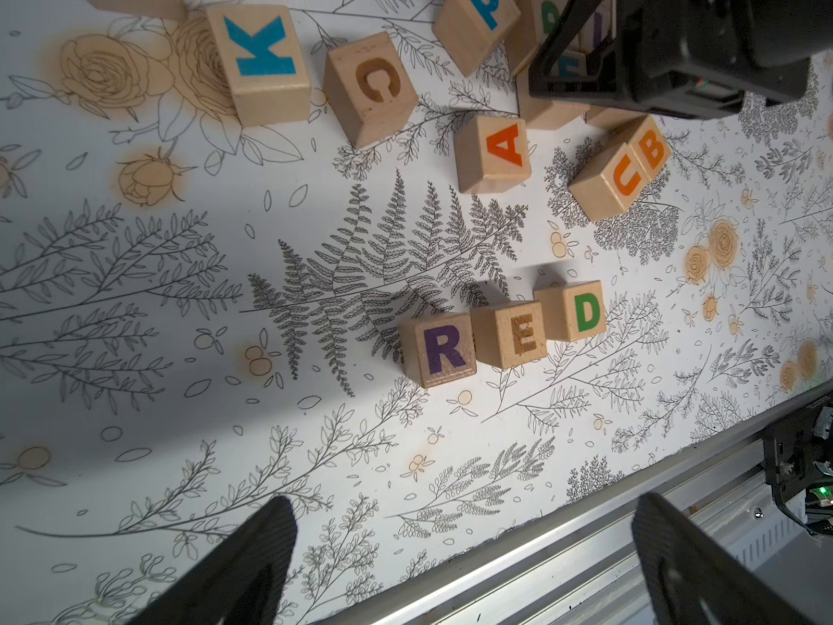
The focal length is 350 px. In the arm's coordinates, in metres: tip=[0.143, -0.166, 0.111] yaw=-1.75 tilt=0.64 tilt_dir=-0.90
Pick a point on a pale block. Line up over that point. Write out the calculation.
Pale block: at (436, 339)
Going straight down, the gripper lands at: (378, 412)
Error right in the image: about 0.021 m
Error up in the image: about 0.037 m
Image right, in the arm's axes = (cos(yaw), sin(yaw)) = (cos(-1.75), sin(-1.75)) = (-0.178, -0.984)
Image up, in the arm's axes = (-sin(yaw), cos(yaw)) = (0.984, -0.178)
Move = error right * image right + error up * image up = 0.021 * (-0.178, -0.984) + 0.037 * (0.984, -0.178) = (0.033, -0.027) m
Goal = tip + move = (0.143, -0.166) + (0.033, -0.027) = (0.176, -0.193) m
Distance to move = sqrt(0.033^2 + (-0.027)^2) = 0.043 m
Lined up before the move (within 0.02 m)? 0.043 >= 0.02, so no
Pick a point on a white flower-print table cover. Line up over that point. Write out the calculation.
White flower-print table cover: at (193, 263)
Going straight down, the gripper lands at: (378, 412)
Error right in the image: about -0.079 m
Error up in the image: about 0.070 m
Image right, in the arm's axes = (cos(yaw), sin(yaw)) = (cos(-1.75), sin(-1.75)) = (-0.178, -0.984)
Image up, in the arm's axes = (-sin(yaw), cos(yaw)) = (0.984, -0.178)
Move = error right * image right + error up * image up = -0.079 * (-0.178, -0.984) + 0.070 * (0.984, -0.178) = (0.083, 0.065) m
Goal = tip + move = (0.143, -0.166) + (0.083, 0.065) = (0.226, -0.101) m
Distance to move = sqrt(0.083^2 + 0.065^2) = 0.105 m
Lined up before the move (within 0.02 m)? 0.105 >= 0.02, so no
